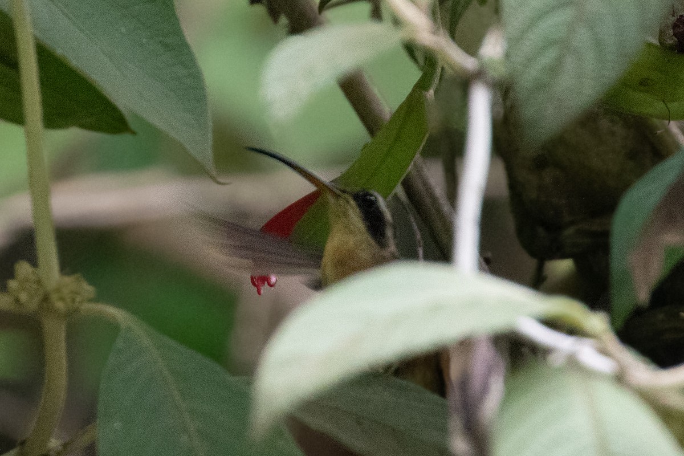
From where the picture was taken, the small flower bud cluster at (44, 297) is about 0.358 meters away.
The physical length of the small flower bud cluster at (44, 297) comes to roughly 0.026 meters.
